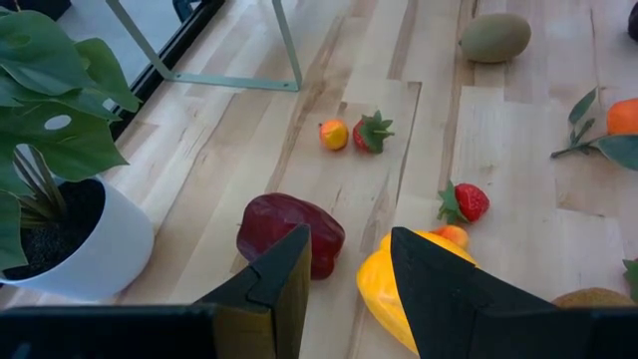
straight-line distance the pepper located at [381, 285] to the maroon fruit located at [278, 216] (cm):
8.9
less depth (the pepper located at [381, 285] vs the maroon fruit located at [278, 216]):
pepper
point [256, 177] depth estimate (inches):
13.5
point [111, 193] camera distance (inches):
10.2
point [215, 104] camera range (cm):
41.6
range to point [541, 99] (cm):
33.4
